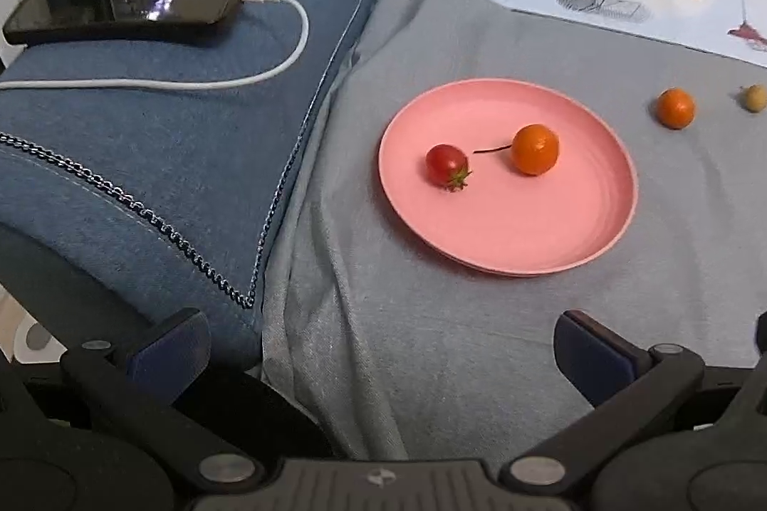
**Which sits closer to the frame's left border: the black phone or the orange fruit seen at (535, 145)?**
the black phone

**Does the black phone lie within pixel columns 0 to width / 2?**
yes

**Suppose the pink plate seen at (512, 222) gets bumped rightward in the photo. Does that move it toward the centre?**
no

